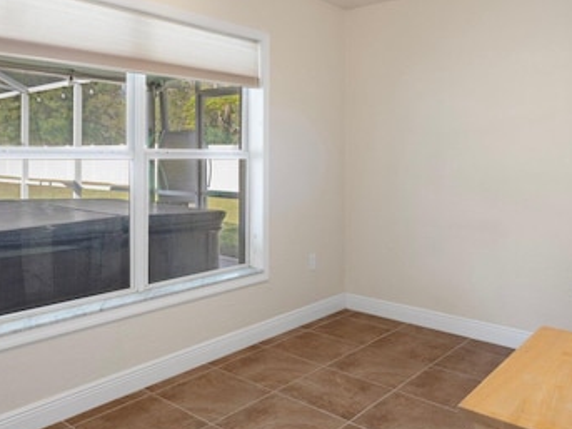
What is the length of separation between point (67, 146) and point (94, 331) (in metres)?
0.97

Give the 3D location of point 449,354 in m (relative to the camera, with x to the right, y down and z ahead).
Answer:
(1.05, 0.90, 3.61)

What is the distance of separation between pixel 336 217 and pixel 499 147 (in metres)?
1.35

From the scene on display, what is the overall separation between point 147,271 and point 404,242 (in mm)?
2048

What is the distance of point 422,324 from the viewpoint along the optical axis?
4.14 metres

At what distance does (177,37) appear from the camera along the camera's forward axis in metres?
3.04

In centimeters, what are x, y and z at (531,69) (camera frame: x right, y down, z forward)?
(160, -96, 352)

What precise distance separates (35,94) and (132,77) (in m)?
0.59

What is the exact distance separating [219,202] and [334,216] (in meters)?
1.13

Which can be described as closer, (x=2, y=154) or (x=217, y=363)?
(x=2, y=154)

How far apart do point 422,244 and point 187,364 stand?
1968 millimetres

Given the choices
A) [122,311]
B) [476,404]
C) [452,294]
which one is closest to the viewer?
[476,404]

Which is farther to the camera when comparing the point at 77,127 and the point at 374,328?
the point at 374,328

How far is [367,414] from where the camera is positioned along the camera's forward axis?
9.16ft

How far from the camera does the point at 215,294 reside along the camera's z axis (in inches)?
133

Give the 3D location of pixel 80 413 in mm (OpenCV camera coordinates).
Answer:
(-1034, 987, 2674)

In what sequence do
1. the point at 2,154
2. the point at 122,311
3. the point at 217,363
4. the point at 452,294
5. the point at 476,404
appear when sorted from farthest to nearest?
the point at 452,294 → the point at 217,363 → the point at 122,311 → the point at 2,154 → the point at 476,404

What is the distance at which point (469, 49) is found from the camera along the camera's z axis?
3.75 metres

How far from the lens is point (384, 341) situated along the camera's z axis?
12.5 feet

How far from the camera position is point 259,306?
3734mm

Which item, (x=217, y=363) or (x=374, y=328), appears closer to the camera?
(x=217, y=363)

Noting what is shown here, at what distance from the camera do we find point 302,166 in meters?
4.01

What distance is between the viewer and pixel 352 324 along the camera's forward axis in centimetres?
416
